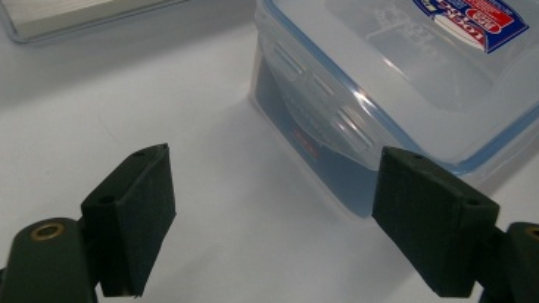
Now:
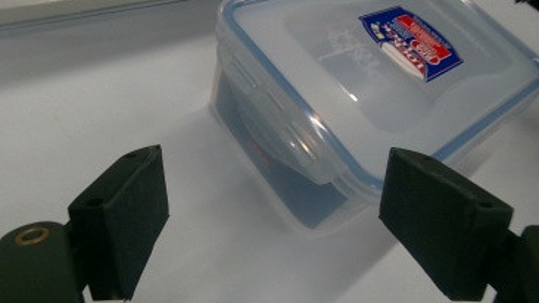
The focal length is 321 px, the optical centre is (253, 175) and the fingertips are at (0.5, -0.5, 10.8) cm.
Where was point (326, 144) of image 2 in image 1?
[382, 129]
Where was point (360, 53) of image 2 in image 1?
[410, 28]
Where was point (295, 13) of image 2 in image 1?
out of view
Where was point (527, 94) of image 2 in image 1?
out of view
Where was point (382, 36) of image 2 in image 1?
[433, 7]
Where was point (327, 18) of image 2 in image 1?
out of view
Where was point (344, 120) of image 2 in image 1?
[400, 102]
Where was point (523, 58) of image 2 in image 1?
out of view
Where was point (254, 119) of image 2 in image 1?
[299, 107]
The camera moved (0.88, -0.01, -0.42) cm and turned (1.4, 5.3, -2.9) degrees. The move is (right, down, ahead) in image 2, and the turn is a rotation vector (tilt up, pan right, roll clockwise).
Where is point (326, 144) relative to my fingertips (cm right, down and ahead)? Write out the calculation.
Match in image 1: (382, 129)
Lens distortion: small
Corrected for the turn = (382, 129) rotated by (-1.4, -5.3, 2.9) degrees = (350, 144)
Shift in x = 350 - 326 = 24 px
Pixels from centre = 350 - 253 = 97 px
Depth = (focal length * move right - pixels from centre * move ahead) / shift = (321 * 0.88 - 97 * (-0.42)) / 24 = (282.48 - (-40.74)) / 24 = 323.22 / 24 = 13.5 cm
Right of the camera = (x - centre x) * depth / focal length = (326 - 253) * 13.5 / 321 = 3.1 cm
Down from the camera = (y - centre y) * depth / focal length = (144 - 175) * 13.5 / 321 = -1.3 cm
From the fingertips = (right, down, depth) - fingertips = (3.1, -1.3, 13.5) - (0.5, -0.5, 10.8) = (2.6, -0.8, 2.7) cm
Between the fingers? no
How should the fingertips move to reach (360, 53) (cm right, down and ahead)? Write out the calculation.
Match in image 1: (410, 28)
Lens distortion: small, but the shift is too small to rely on once the turn is undone
Depth by eye ≈ 15.5 cm
Right of the camera = (x - centre x) * depth / focal length = (360 - 253) * 15.5 / 321 = 5.2 cm
Down from the camera = (y - centre y) * depth / focal length = (53 - 175) * 15.5 / 321 = -5.9 cm
From the fingertips = (right, down, depth) - fingertips = (5.2, -5.9, 15.5) - (0.5, -0.5, 10.8) = (4.7, -5.4, 4.7) cm
Between the fingers? no
